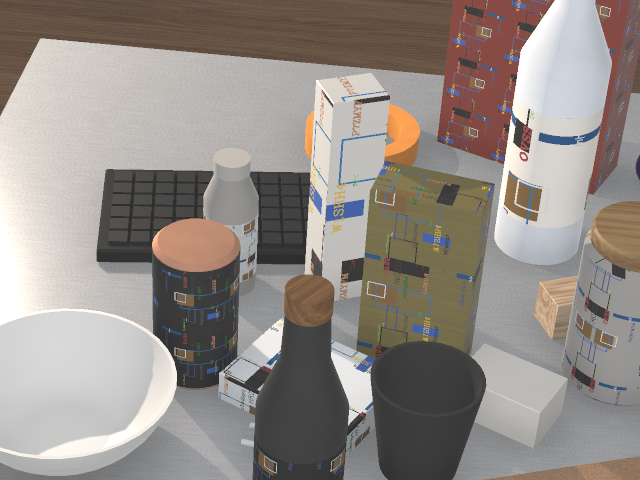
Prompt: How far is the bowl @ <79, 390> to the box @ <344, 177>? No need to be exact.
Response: 27 cm

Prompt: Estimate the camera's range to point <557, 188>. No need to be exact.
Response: 132 cm

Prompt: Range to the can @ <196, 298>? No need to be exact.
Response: 114 cm

